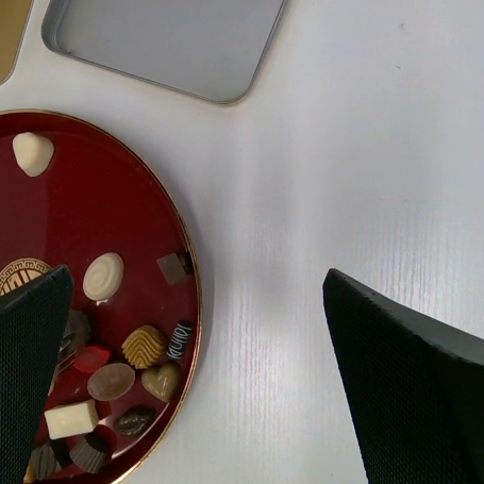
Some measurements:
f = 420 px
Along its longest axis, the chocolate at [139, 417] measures 1 inch.
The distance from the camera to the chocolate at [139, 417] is 12 inches.
